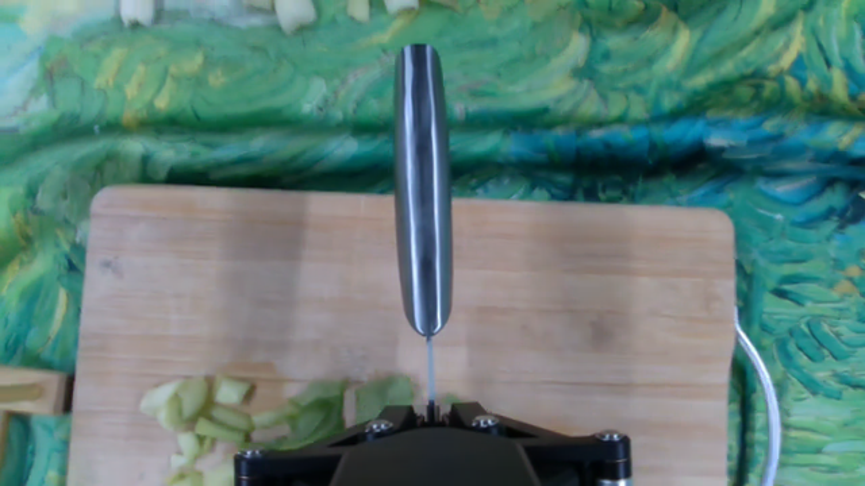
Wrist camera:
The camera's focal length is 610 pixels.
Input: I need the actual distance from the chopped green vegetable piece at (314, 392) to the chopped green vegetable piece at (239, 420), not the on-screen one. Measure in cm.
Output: Roughly 3.9 cm.
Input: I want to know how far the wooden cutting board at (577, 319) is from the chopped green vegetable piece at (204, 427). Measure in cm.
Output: They're about 19.9 cm apart.
